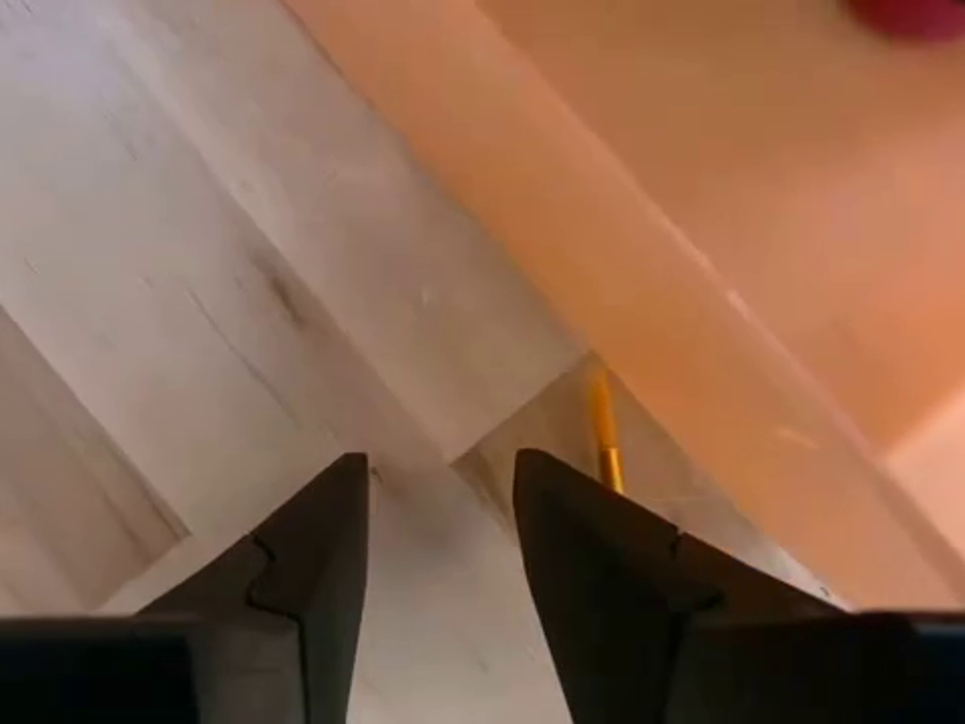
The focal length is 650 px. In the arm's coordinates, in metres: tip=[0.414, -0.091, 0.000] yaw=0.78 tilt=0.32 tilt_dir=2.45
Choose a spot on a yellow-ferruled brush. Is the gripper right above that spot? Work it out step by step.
Yellow-ferruled brush: at (600, 391)
Where the gripper would land: (451, 465)
Error right in the picture ~ 0.026 m
Error up in the picture ~ 0.014 m
Picture right, in the arm's axes = (cos(yaw), sin(yaw)) = (cos(0.78), sin(0.78)) = (0.711, 0.703)
Picture up, in the arm's axes = (-sin(yaw), cos(yaw)) = (-0.703, 0.711)
Move = error right * picture right + error up * picture up = 0.026 * (0.711, 0.703) + 0.014 * (-0.703, 0.711) = (0.009, 0.028) m
Target = tip + move = (0.414, -0.091) + (0.009, 0.028) = (0.423, -0.063) m
Distance to move = sqrt(0.009**2 + 0.028**2) = 0.029 m
Lined up (within 0.02 m)? 0.029 >= 0.02, so no
